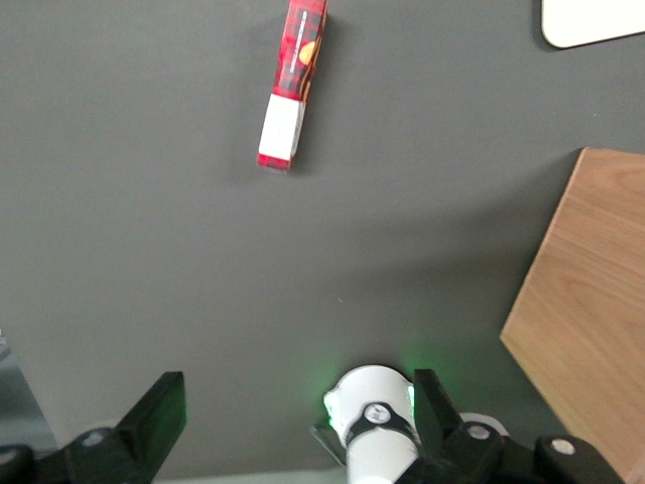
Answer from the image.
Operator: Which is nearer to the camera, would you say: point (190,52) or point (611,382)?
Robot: Point (611,382).
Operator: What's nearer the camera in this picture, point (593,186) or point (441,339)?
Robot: Point (593,186).
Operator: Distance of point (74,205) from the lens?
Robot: 0.631 metres.
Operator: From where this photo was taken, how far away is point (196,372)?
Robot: 0.750 metres.
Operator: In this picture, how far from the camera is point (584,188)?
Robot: 0.576 metres.
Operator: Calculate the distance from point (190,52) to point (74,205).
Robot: 0.311 metres.
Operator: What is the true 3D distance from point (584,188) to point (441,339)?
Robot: 0.340 metres.
